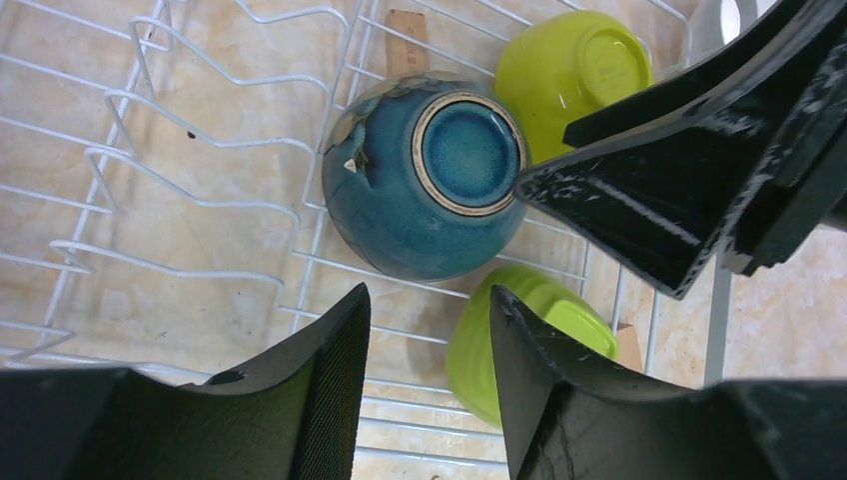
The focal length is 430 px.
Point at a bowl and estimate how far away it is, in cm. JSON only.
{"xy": [427, 157], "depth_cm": 19.8}
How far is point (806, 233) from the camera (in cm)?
14.2
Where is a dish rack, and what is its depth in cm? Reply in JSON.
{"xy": [78, 215], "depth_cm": 22.8}
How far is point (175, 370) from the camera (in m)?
0.235
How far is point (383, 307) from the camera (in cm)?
28.2
